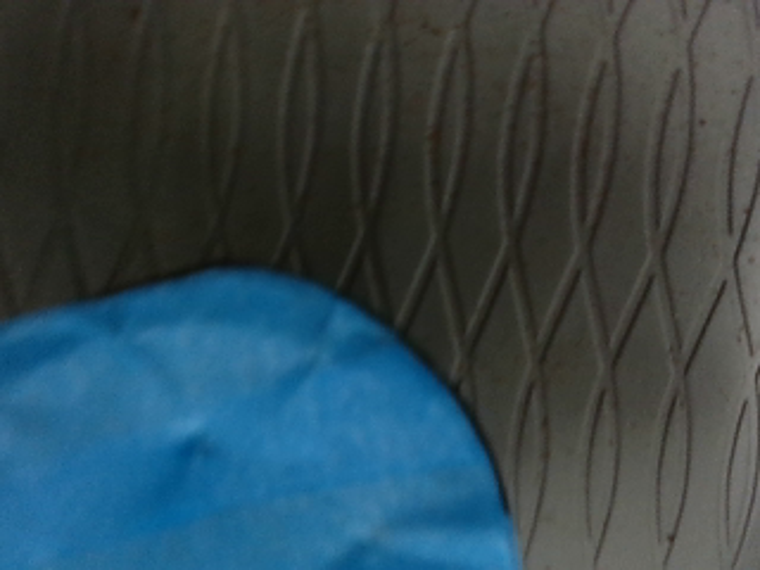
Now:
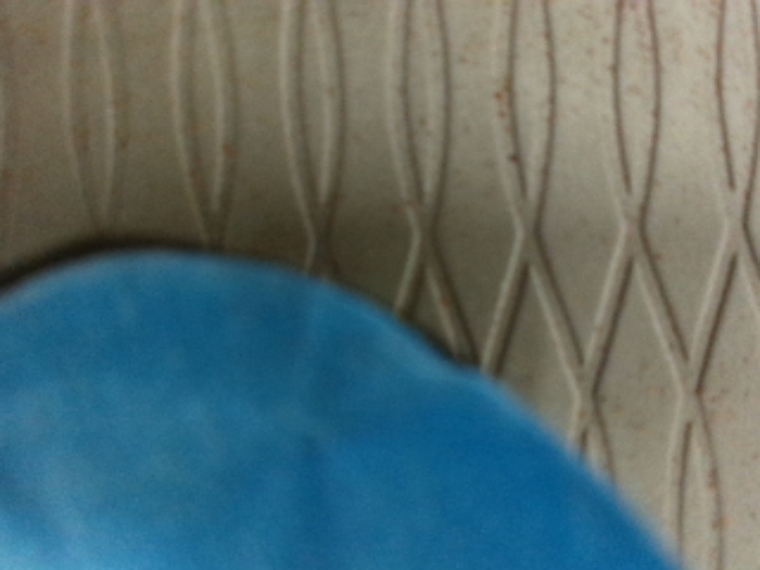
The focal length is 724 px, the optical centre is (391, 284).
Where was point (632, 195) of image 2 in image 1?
[514, 219]
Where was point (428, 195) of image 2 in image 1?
[373, 201]
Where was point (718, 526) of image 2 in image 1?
[544, 458]
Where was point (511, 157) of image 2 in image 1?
[434, 182]
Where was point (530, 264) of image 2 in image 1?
[438, 258]
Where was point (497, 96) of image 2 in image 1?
[430, 138]
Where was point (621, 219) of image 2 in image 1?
[504, 235]
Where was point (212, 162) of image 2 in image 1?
[222, 158]
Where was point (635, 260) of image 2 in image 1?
[510, 264]
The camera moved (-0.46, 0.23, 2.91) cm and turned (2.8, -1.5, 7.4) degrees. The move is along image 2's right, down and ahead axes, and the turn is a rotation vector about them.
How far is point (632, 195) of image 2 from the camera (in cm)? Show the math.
In image 1: (514, 219)
Lens distortion: small
Without the rotation = (514, 219) rotated by (-2.8, 1.5, -7.4) degrees = (526, 238)
Disparity in x = 526 - 632 = -106 px
Pixels from centre = 526 - 391 = 135 px
Depth = (focal length × move right - pixels from centre × move ahead) / disparity = (724 × (-0.46) - 135 × 2.91) / (-106) = (-333.04 - 392.85) / (-106) = -725.89 / (-106) = 6.8 cm
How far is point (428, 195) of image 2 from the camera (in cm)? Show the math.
In image 1: (373, 201)
Lens distortion: small
Without the rotation = (373, 201) rotated by (-2.8, 1.5, -7.4) degrees = (384, 238)
Disparity in x = 384 - 428 = -44 px
Pixels from centre = 384 - 391 = -7 px
Depth = (focal length × move right - pixels from centre × move ahead) / disparity = (724 × (-0.46) - (-7) × 2.91) / (-44) = (-333.04 - (-20.37)) / (-44) = -312.67 / (-44) = 7.1 cm
